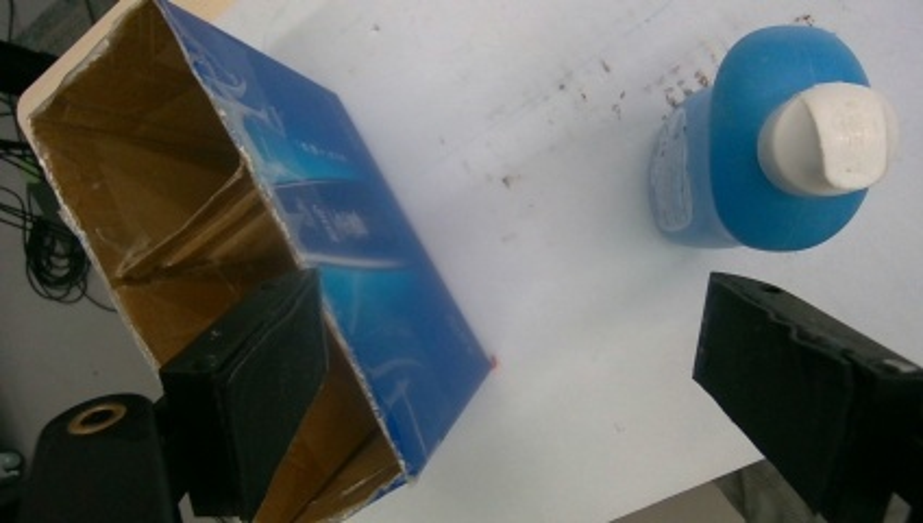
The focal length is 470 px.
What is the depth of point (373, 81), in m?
0.364
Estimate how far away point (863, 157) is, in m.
0.129
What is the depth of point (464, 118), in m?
0.350
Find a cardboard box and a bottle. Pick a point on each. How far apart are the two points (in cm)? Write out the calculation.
Cardboard box: at (223, 190), depth ≈ 21.4 cm
Bottle: at (773, 151), depth ≈ 14.4 cm
Difference in the image plane ≈ 20.4 cm
Depth difference = 21.4 - 14.4 = 7.0 cm
Distance = sqrt(difference in the image plane^2 + depth difference^2) = sqrt(20.4^2 + 7.0^2) = 21.6 cm
